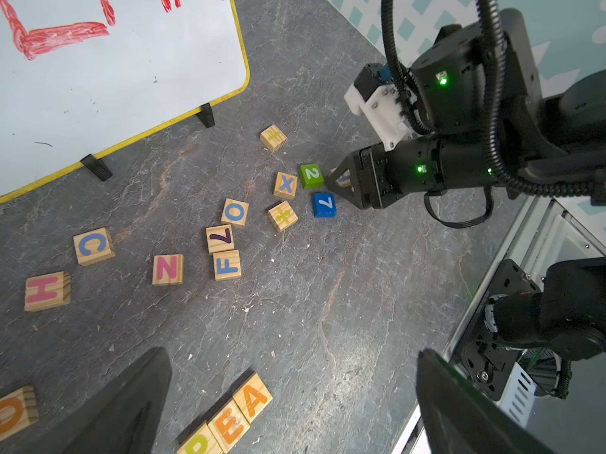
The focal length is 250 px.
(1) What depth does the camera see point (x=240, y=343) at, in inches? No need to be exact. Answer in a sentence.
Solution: Looking through the camera, point (x=240, y=343) is about 11 inches away.
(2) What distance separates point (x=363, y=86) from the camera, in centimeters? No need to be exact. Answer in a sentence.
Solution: Measured from the camera, point (x=363, y=86) is 29 centimeters away.
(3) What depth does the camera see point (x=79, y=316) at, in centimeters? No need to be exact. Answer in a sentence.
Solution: The depth of point (x=79, y=316) is 25 centimeters.
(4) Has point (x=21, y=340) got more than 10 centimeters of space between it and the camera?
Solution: Yes.
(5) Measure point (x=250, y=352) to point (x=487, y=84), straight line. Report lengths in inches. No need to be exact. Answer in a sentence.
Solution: The Euclidean distance from point (x=250, y=352) to point (x=487, y=84) measures 12 inches.
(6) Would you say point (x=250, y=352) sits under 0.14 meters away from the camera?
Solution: No.
